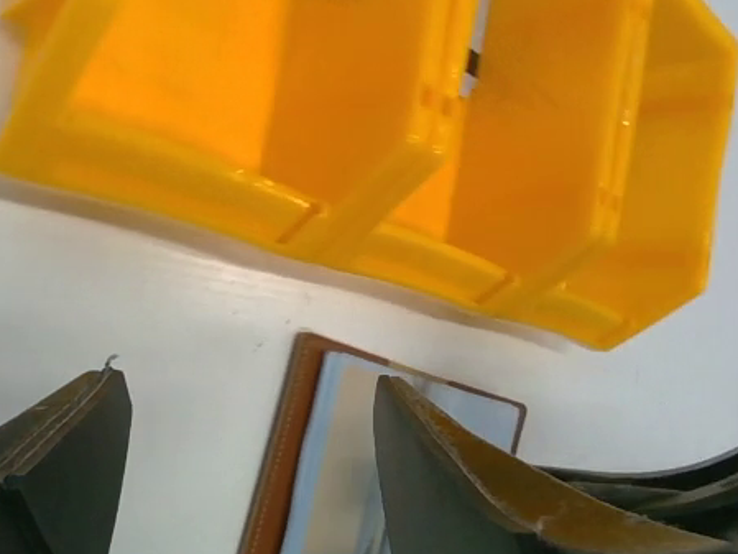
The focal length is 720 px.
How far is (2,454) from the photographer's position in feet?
0.294

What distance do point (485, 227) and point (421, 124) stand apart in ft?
0.418

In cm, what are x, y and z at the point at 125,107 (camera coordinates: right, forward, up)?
(-8.5, 24.1, 5.9)

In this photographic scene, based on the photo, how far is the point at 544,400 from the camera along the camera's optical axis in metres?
0.453

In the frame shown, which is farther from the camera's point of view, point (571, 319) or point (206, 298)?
point (571, 319)

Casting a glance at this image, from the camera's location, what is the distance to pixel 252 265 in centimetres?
28.7

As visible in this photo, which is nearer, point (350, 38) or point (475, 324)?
point (350, 38)

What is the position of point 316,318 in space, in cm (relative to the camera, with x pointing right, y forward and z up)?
(-2.4, 31.4, -1.8)

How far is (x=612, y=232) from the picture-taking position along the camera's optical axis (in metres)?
0.330

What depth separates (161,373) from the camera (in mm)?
259

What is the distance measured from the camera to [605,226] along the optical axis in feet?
1.070

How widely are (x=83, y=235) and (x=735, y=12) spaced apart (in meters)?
0.590

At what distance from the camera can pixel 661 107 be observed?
17.37 inches

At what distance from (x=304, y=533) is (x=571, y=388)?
0.774 feet

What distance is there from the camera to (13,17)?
209 millimetres

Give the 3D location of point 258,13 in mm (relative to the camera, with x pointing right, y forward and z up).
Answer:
(-44, 281, 104)

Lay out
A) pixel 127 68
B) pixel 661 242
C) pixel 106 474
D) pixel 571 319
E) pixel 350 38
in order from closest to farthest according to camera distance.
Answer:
pixel 106 474 < pixel 127 68 < pixel 350 38 < pixel 571 319 < pixel 661 242

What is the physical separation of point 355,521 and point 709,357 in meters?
0.424

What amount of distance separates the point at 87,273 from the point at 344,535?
0.169m

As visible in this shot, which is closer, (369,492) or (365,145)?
(365,145)

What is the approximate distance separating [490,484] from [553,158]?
10.75 inches

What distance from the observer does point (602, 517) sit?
7.9 centimetres

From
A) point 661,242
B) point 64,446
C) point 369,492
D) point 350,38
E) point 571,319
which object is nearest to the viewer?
point 64,446
